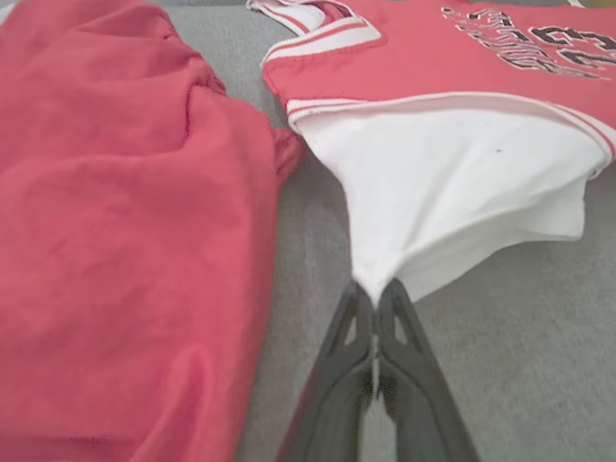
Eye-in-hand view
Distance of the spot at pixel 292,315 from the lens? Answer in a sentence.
I'd say 16.7 cm.
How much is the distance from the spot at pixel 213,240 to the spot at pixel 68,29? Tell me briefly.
roughly 13.5 cm
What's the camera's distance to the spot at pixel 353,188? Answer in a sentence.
The spot at pixel 353,188 sits about 13.6 cm away.
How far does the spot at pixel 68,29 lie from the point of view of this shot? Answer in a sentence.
The depth is 21.0 cm.
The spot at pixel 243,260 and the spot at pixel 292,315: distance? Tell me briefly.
Straight line: 3.8 cm.
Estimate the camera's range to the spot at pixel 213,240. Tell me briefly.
Estimated at 15.0 cm.
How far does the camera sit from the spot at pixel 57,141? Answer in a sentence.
It's 17.4 cm away.
